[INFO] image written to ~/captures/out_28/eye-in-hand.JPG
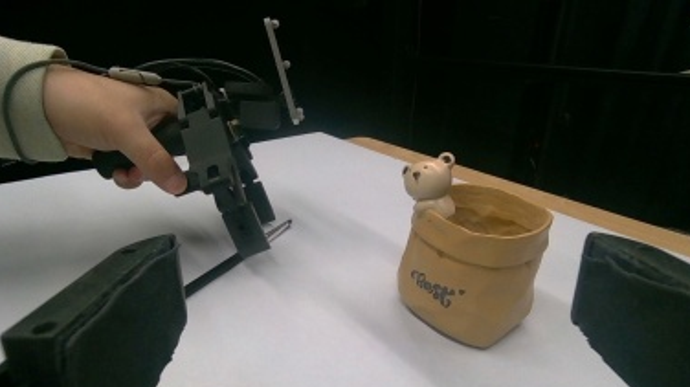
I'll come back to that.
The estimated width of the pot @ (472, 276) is 2.9 inches.
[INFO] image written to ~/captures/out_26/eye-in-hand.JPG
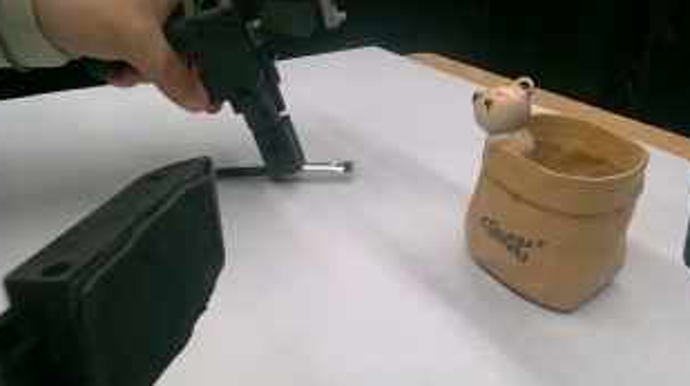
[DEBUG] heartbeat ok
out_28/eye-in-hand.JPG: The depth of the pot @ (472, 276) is 8.6 inches.
